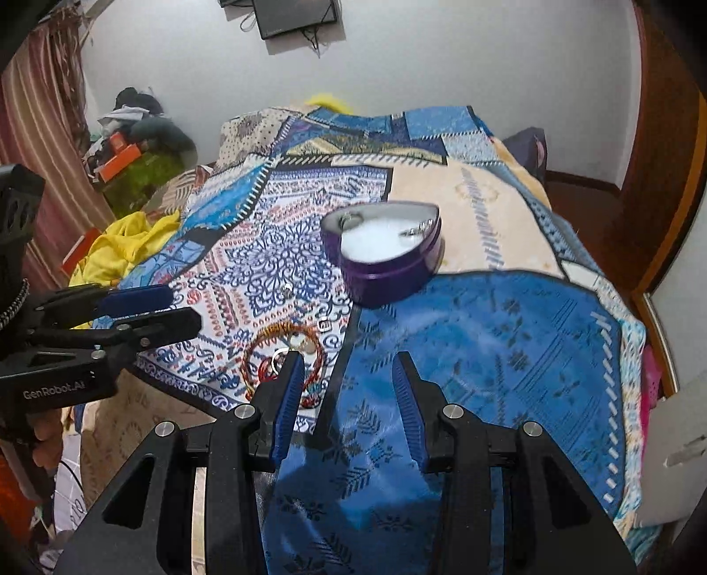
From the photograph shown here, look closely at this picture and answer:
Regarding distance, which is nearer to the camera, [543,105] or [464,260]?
[464,260]

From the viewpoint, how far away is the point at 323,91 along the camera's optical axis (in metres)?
1.17

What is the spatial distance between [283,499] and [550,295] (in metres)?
0.21

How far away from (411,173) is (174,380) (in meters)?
0.34

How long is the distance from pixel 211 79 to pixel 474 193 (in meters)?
1.68

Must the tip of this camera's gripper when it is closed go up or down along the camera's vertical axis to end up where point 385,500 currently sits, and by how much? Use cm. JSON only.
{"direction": "down", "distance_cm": 6.2}

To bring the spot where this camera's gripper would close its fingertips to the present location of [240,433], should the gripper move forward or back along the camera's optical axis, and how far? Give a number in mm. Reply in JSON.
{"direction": "back", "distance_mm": 62}

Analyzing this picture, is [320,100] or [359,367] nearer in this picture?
[359,367]

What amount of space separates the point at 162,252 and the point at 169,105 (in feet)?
5.85

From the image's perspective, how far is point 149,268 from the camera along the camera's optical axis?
0.743ft

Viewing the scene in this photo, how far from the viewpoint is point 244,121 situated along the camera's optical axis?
0.61 metres

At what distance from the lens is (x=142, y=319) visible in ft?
0.36

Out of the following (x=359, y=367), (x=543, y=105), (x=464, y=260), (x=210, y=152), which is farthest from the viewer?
(x=210, y=152)

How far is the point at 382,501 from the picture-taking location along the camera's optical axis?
0.331 feet

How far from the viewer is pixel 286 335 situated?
0.19 metres

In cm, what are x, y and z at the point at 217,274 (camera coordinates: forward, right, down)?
(23.0, -11.6, -1.6)

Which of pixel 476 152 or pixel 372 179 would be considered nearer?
pixel 372 179

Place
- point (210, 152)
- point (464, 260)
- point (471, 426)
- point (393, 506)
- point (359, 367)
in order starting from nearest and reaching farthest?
point (471, 426) < point (393, 506) < point (359, 367) < point (464, 260) < point (210, 152)

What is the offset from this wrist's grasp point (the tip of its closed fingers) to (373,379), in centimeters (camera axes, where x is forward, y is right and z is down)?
(2.2, 1.6, 1.3)

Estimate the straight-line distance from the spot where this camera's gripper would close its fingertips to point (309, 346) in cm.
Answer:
5.3

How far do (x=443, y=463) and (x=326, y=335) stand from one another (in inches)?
5.04

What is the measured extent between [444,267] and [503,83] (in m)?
1.52

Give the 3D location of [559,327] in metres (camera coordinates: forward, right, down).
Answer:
(0.134, 0.137, 0.022)

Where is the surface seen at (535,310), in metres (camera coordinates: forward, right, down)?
(0.146, 0.125, 0.012)

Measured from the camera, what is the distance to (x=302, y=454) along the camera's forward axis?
12.2cm

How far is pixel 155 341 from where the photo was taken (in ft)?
0.36

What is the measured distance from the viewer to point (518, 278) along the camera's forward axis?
171 mm
